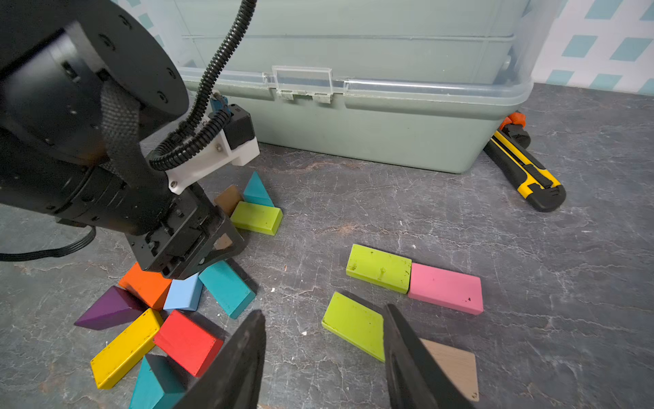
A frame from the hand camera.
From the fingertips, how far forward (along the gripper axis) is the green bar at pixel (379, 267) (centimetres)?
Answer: around 11.5cm
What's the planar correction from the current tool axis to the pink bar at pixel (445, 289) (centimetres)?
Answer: right: 11.2cm; down: 7.5cm
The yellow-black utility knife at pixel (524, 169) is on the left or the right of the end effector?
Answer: right
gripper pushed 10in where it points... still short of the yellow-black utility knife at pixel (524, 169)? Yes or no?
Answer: no
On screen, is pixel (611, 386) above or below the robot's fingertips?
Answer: below
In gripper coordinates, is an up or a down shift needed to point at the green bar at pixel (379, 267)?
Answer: down
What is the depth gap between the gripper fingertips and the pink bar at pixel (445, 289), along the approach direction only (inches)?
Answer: around 3.6in
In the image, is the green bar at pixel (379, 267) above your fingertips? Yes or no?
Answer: yes
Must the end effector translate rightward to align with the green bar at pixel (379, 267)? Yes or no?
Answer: yes
